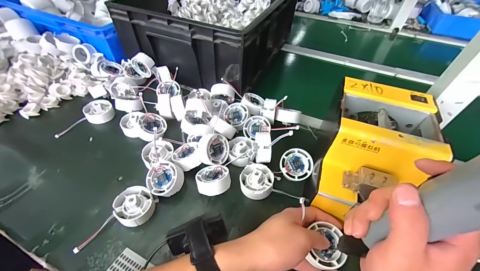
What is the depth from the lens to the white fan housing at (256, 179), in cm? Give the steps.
Edges: (256, 163), (256, 200)
Real size across the line of sight ≈ 6.0 cm
Apparent size = 200 − 163 = 37 px
Focal length ≈ 210 px
Distance = focal length × real size / apparent size = 210 × 6.0 / 37 = 34.1 cm
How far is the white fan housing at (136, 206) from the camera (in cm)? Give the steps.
Edges: (112, 205), (155, 205)
Real size across the line of sight ≈ 6.6 cm
Apparent size = 155 − 112 = 43 px
Distance = focal length × real size / apparent size = 210 × 6.6 / 43 = 32.2 cm
